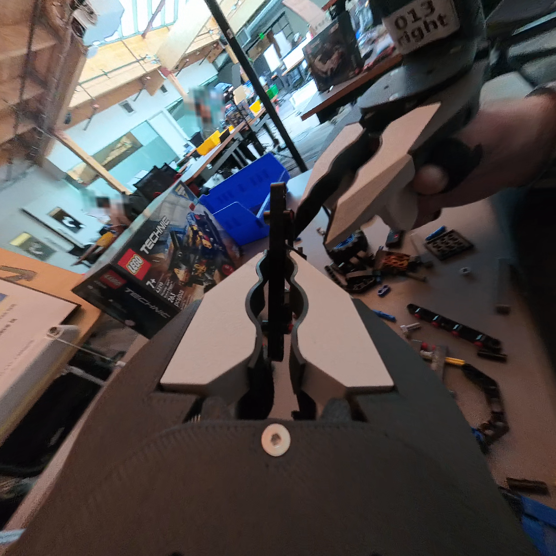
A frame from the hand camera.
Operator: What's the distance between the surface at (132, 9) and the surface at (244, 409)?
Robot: Approximately 7.31 meters.
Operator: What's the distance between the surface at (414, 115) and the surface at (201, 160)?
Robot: Approximately 2.94 meters.
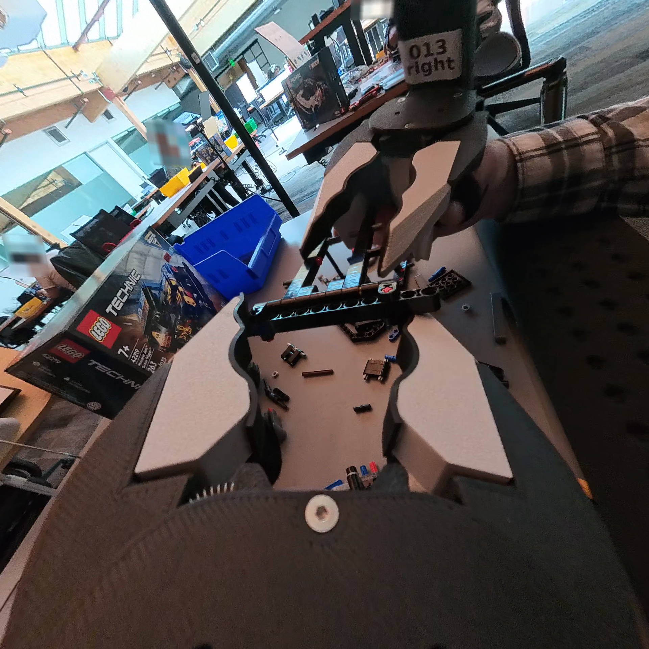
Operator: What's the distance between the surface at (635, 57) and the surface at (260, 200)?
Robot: Approximately 2.48 meters.
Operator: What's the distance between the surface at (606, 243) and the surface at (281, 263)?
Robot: Approximately 0.46 meters.
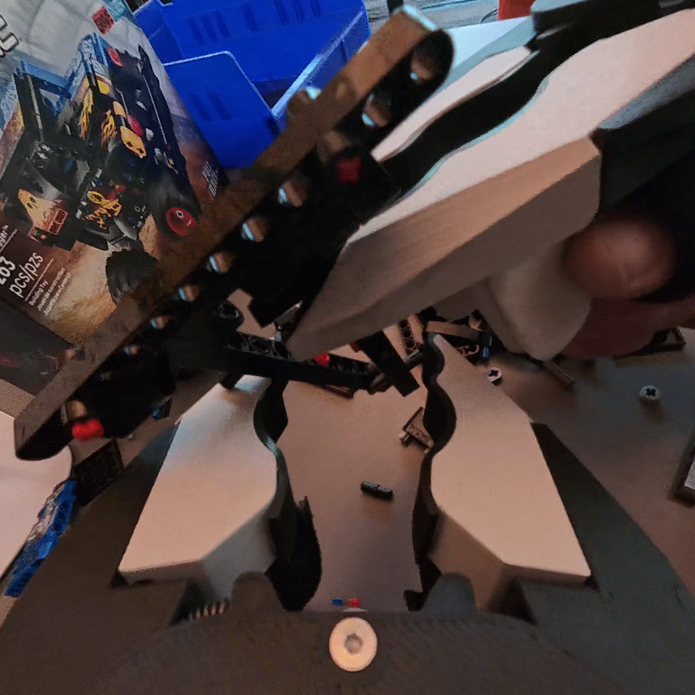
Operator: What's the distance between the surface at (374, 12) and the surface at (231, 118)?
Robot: Approximately 2.84 meters.
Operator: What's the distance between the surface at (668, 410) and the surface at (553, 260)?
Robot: Approximately 0.14 meters.
